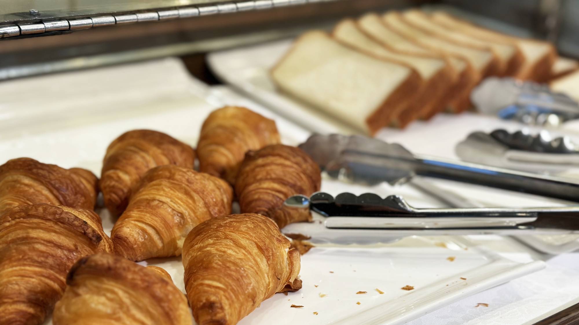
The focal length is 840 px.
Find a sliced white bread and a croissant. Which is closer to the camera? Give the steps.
Sliced white bread: pixel (345, 81), depth ~ 74.5 cm
Croissant: pixel (168, 211), depth ~ 48.9 cm
Depths: 48.9 < 74.5
Answer: croissant
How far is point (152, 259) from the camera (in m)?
0.50
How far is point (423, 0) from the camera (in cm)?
99.4
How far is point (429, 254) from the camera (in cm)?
52.2
